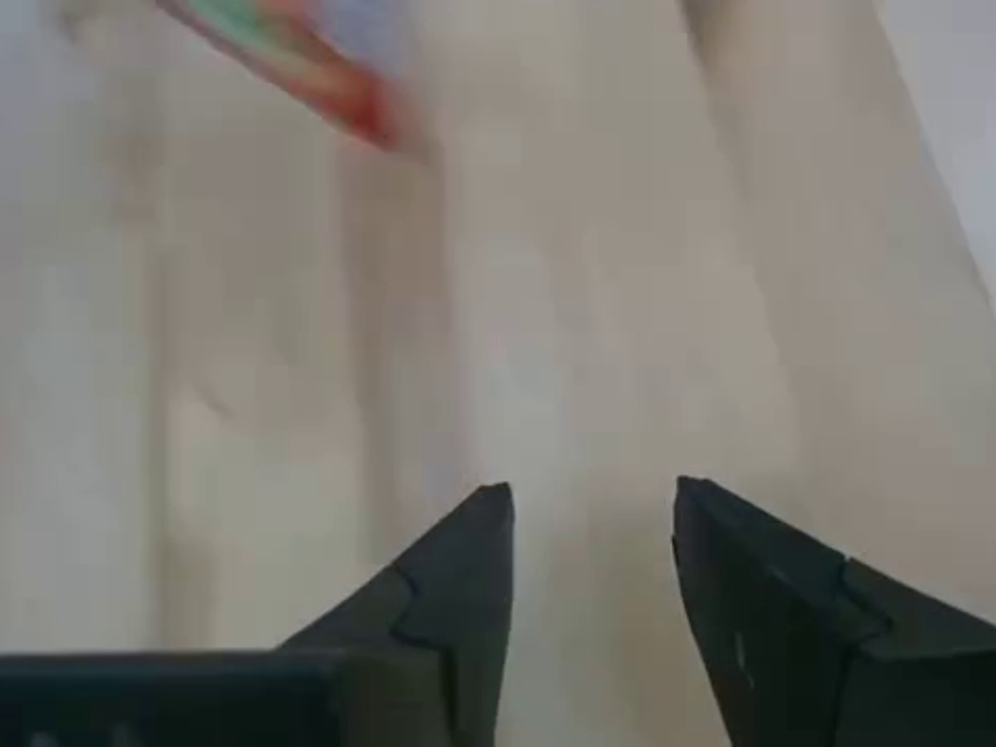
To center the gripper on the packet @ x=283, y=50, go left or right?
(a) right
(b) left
b

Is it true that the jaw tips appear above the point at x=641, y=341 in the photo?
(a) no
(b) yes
a

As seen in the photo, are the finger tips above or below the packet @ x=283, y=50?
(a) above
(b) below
b

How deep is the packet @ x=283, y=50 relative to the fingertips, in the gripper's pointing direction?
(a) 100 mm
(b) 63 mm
a

